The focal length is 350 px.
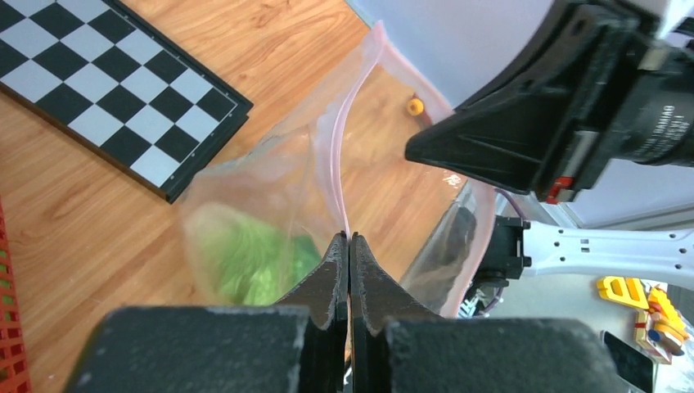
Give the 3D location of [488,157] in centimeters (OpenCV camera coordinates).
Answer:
(8.2, -2.6, 21.6)

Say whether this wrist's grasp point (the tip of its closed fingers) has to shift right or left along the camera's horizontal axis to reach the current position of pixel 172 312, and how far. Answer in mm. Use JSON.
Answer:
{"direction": "left", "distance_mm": 16}

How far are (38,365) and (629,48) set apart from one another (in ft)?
1.659

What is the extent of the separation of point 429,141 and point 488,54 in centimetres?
50.0

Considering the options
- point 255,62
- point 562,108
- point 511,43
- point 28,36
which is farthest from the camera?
point 511,43

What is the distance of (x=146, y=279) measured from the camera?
38.7 cm

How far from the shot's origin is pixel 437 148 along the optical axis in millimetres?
221

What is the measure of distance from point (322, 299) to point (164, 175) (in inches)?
14.64

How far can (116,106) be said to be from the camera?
387mm

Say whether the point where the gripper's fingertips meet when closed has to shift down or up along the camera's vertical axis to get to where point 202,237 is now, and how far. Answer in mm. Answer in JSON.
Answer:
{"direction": "down", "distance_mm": 27}

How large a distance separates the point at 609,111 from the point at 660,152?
42mm

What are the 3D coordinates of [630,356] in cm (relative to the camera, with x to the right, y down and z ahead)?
(54.3, 30.7, 68.4)

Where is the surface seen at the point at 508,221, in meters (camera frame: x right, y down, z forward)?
(0.195, 0.027, 0.444)

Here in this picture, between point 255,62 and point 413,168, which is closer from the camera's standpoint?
point 255,62

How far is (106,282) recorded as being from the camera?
1.215ft

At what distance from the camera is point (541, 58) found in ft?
0.595

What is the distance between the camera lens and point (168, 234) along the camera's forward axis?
0.408m

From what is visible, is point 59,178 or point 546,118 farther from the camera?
point 59,178

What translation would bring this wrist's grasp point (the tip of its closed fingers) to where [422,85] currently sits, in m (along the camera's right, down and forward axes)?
(0.042, -0.085, 0.058)

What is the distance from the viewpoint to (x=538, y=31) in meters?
0.194

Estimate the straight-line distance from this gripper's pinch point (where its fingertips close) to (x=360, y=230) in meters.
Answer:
0.370

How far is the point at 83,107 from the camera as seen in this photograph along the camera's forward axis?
1.223 feet

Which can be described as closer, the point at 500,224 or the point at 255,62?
the point at 500,224

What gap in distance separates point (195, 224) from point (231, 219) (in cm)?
4.3

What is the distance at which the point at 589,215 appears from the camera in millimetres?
740

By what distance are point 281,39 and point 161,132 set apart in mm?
254

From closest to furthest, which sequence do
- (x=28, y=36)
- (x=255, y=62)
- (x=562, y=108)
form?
(x=562, y=108), (x=28, y=36), (x=255, y=62)
